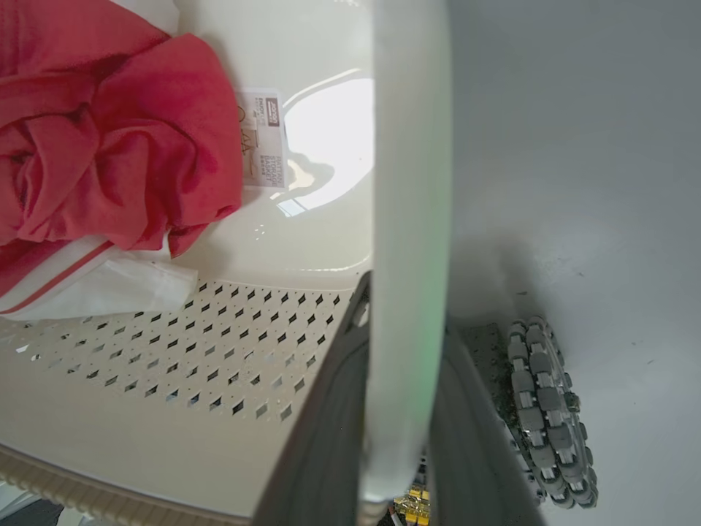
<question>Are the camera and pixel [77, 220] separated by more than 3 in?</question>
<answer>Yep.</answer>
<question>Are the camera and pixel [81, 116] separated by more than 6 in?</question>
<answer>Yep.</answer>
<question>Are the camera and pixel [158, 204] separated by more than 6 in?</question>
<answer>Yep.</answer>
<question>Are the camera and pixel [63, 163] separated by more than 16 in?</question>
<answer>Nope.</answer>
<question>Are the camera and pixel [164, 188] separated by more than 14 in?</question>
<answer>Nope.</answer>
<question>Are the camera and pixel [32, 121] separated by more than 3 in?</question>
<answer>Yep.</answer>
